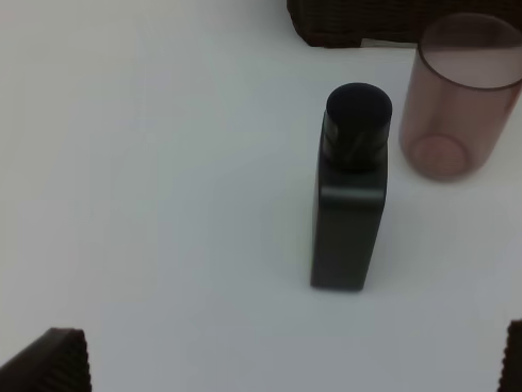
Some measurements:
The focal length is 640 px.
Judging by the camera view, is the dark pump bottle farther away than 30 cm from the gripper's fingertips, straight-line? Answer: No
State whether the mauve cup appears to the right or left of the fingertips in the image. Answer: right
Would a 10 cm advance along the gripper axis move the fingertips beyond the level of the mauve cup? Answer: No
